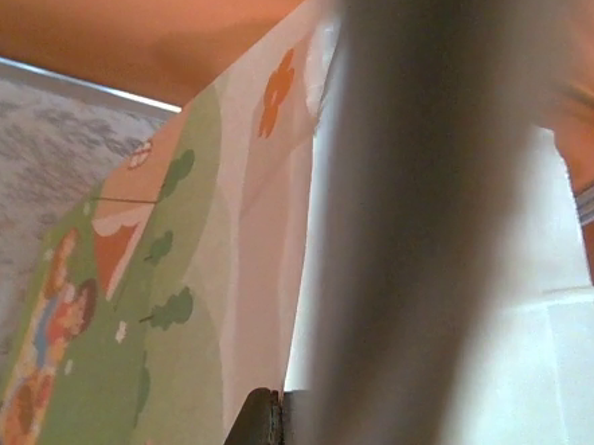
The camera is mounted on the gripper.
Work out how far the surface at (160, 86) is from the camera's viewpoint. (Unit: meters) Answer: Roughly 0.533 metres.
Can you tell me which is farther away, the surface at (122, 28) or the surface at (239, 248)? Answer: Probably the surface at (122, 28).
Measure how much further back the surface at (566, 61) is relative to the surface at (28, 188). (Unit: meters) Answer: About 0.216 metres further away.
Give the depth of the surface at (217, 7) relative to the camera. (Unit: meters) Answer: Somewhere near 0.476 metres.
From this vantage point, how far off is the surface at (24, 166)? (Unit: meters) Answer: 0.404 metres or so.
